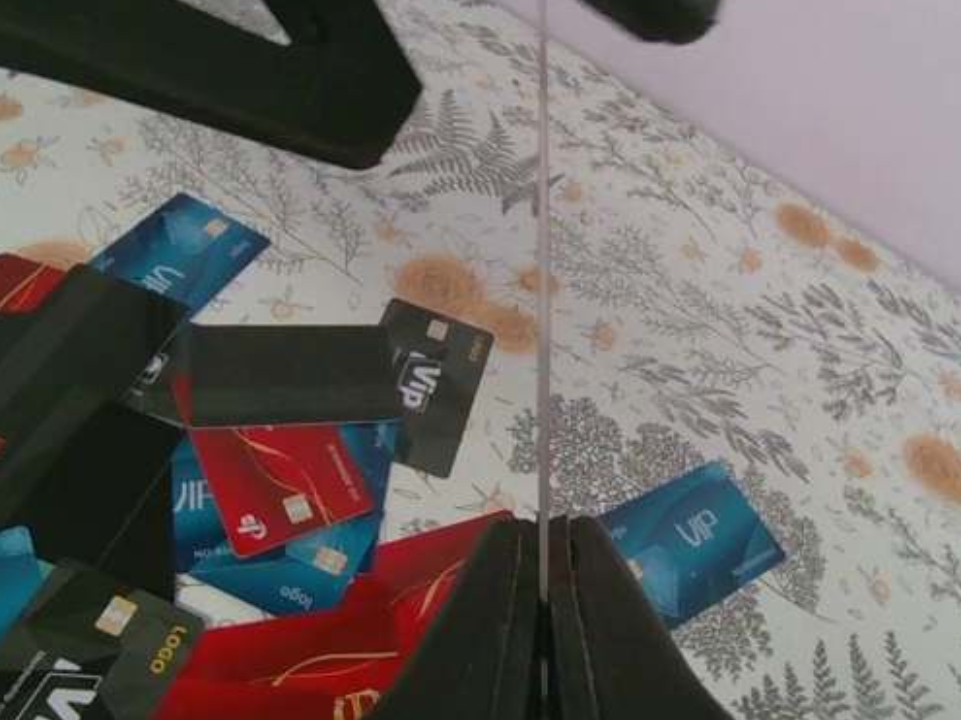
Input: Looking at the picture, what's the actual width of the red VIP card at x=284, y=478? Roughly is fine. Spell it out.
Output: five centimetres
Input: quick check: the black card at x=84, y=662 or the red VIP card at x=284, y=478 closer to cam?
Output: the black card
